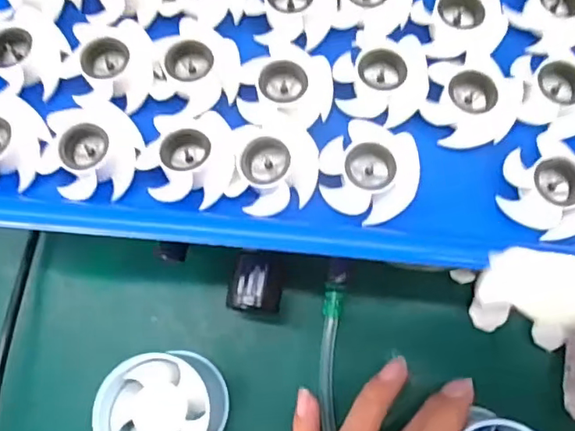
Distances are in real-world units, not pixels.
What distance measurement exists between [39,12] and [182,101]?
8.1cm

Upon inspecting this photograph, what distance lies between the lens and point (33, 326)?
0.310 meters

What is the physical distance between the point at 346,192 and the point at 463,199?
0.055m

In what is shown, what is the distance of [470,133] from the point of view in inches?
9.99

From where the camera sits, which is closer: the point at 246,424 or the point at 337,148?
the point at 337,148

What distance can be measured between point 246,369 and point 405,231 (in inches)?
4.66

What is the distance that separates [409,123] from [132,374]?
17.5cm

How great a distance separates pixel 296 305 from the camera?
313 millimetres

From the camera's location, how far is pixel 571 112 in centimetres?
24.9

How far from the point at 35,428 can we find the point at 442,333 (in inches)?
8.77

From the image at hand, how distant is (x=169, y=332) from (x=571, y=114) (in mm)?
229

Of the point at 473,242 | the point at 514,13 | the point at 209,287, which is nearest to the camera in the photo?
the point at 473,242

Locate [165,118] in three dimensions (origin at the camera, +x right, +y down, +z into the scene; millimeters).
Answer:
(-55, -44, 250)

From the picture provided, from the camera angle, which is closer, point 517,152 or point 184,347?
point 517,152

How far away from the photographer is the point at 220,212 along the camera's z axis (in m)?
0.246

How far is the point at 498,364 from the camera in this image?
291 millimetres

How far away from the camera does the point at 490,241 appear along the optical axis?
0.801 feet

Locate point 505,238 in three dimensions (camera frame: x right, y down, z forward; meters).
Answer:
(0.097, 0.010, 0.242)

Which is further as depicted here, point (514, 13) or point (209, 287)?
point (209, 287)

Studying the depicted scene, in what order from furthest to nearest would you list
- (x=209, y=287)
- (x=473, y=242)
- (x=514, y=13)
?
(x=209, y=287) > (x=514, y=13) > (x=473, y=242)

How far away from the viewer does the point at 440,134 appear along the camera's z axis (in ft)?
0.839

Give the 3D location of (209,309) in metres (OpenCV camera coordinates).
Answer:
(-0.043, 0.052, 0.305)

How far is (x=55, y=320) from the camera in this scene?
12.23 inches
